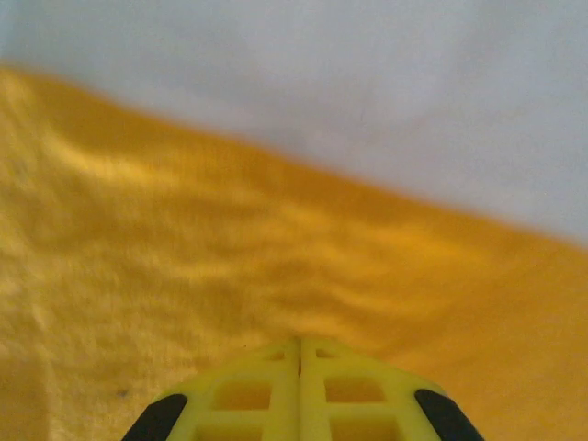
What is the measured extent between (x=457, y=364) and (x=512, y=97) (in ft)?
0.27

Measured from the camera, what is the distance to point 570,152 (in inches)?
4.29

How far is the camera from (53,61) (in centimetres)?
8.9

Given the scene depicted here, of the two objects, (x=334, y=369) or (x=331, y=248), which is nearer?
(x=334, y=369)

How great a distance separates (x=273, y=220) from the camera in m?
0.10

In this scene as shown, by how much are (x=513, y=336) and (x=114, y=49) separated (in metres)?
0.14

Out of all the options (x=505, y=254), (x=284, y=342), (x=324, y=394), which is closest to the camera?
(x=324, y=394)

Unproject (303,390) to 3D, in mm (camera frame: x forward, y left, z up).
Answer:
(64, -2, -30)

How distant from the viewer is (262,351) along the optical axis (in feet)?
0.27

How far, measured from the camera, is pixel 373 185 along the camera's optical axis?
10.3cm

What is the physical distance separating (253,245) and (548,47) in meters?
0.10

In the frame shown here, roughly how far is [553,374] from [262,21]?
14.1cm

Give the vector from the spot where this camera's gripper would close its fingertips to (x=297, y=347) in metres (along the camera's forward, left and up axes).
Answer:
(-0.011, 0.001, 0.006)

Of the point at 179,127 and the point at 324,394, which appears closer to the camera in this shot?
the point at 324,394

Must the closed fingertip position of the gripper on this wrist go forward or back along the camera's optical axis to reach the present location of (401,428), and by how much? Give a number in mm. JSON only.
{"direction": "back", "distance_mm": 38}

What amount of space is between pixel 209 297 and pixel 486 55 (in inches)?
4.08

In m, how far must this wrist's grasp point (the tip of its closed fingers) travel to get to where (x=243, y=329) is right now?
0.02

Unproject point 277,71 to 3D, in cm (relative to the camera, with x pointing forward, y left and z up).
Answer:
(9.5, 0.4, 3.9)

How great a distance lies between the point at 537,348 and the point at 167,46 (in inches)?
5.61

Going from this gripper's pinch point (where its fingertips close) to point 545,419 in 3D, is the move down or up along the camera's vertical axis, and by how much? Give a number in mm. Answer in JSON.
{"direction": "down", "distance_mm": 33}

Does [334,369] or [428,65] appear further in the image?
[428,65]

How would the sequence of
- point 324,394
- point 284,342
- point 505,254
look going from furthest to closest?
point 505,254 > point 284,342 > point 324,394

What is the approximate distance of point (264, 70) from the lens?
9.5 centimetres

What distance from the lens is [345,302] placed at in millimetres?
105

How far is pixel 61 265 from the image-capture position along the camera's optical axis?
3.78 inches

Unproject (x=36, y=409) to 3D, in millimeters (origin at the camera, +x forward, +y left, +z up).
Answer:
(103, 74, -54)

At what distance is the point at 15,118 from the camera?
90 mm
